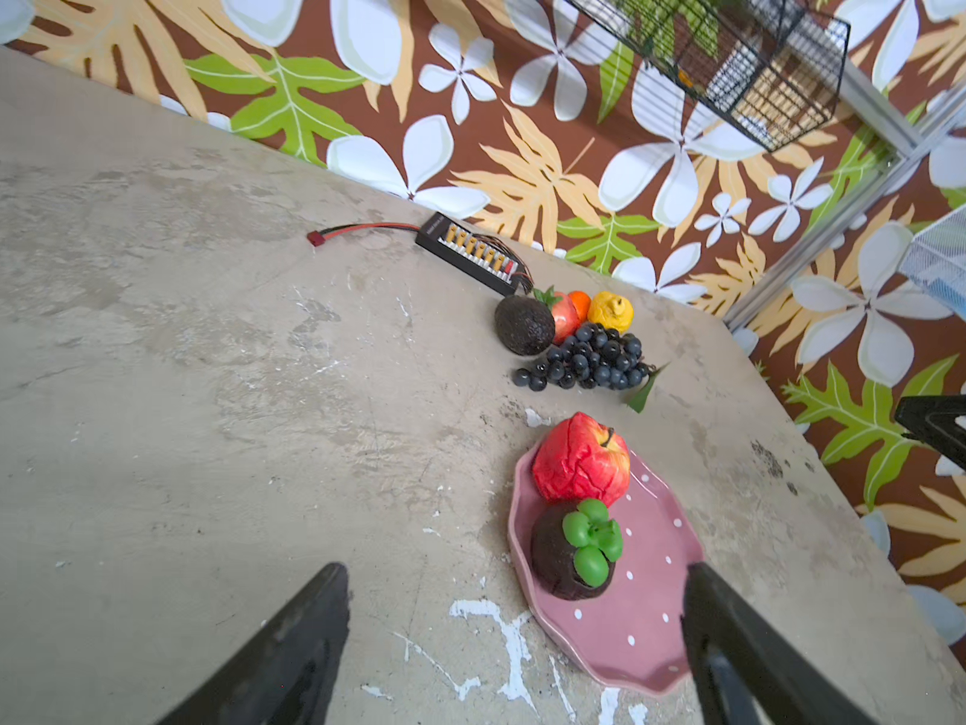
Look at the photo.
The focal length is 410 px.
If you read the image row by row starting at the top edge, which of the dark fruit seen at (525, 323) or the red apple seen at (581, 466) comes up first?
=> the dark fruit
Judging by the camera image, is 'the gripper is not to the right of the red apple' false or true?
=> true
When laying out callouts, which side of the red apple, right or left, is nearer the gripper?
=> left
